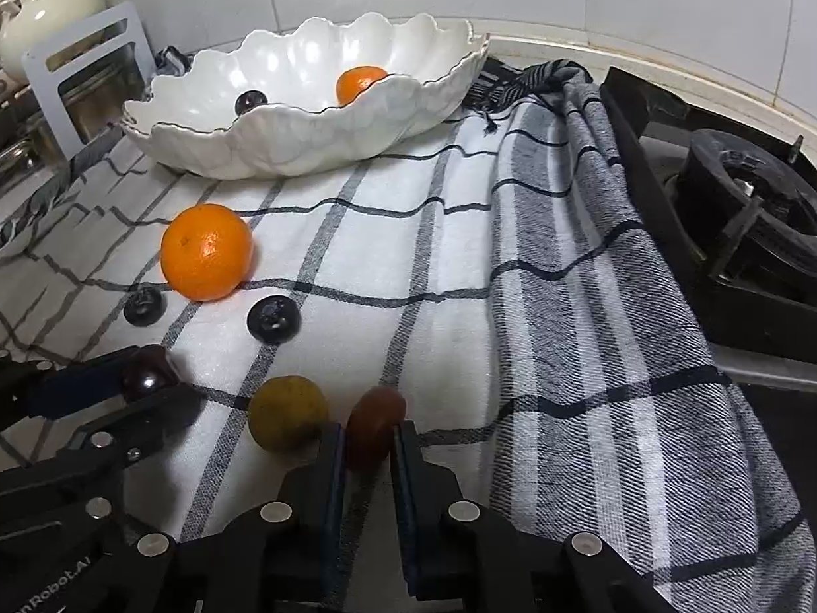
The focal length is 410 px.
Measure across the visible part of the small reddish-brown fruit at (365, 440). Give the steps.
Real size ≈ 3.0 cm
Edge pixels: (352, 470), (390, 387)
Size in the image = √((390 - 352)² + (470 - 387)²) = 91 px
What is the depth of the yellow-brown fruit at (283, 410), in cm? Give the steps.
Real size ≈ 2.4 cm
Edge pixels: (265, 381), (304, 441)
Size in the image = √((304 - 265)² + (441 - 381)²) = 72 px
Distance = focal length · real size / size in the image = 410 · 2.4 / 72 = 13.7 cm
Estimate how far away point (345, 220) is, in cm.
21.0
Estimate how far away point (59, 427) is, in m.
0.153
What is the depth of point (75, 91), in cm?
31.6
